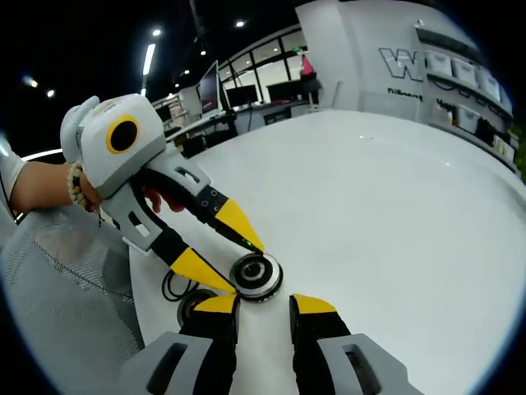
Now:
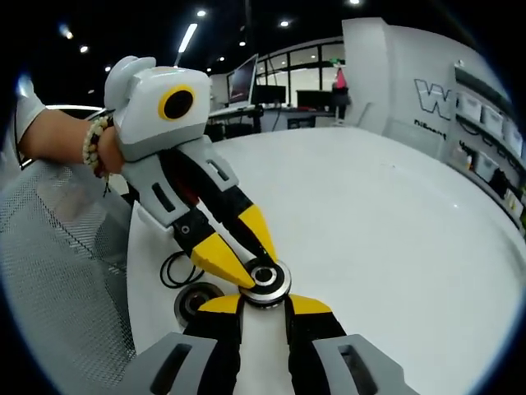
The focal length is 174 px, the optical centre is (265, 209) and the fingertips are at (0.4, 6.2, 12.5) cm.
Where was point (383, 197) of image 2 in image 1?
[366, 171]
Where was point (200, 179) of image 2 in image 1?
[175, 189]
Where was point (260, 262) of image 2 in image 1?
[247, 258]
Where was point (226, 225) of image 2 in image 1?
[211, 223]
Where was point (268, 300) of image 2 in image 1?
[261, 292]
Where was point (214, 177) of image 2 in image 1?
[186, 183]
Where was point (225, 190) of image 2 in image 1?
[198, 193]
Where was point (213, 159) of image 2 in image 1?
[181, 165]
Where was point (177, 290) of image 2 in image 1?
[178, 302]
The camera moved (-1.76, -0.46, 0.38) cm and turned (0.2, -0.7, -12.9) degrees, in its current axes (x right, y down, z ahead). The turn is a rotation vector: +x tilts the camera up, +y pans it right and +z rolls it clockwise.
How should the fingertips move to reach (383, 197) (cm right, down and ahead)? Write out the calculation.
In image 1: (366, 171)
Lens distortion: too large to triangulate
Depth by eye ≈ 24.7 cm
Right of the camera ≈ 20.1 cm
Down from the camera ≈ -2.0 cm
Offset = (right, down, depth) − fingertips = (20.1, -2.0, 24.7) − (0.4, 6.2, 12.5) = (19.7, -8.2, 12.2) cm
Between the fingers? no
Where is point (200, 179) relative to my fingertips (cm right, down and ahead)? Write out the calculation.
In image 1: (175, 189)
Lens distortion: too large to triangulate
Depth by eye ≈ 13.4 cm
Right of the camera ≈ -5.3 cm
Down from the camera ≈ -2.4 cm
Offset = (right, down, depth) − fingertips = (-5.3, -2.4, 13.4) − (0.4, 6.2, 12.5) = (-5.7, -8.6, 0.9) cm
Between the fingers? no
